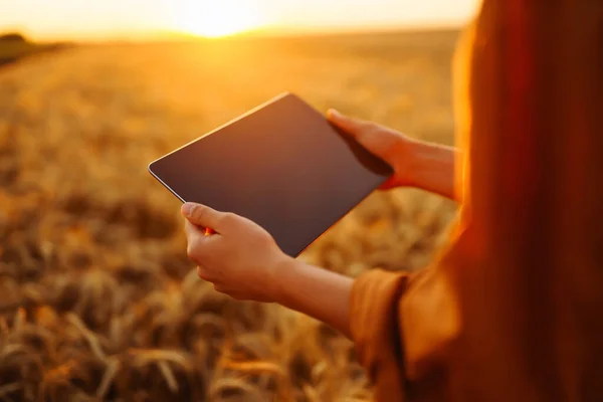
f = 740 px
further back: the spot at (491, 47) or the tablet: The tablet.
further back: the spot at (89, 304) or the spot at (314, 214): The spot at (89, 304).
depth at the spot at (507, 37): 0.537 metres.
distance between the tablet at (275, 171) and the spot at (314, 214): 0.065 metres.
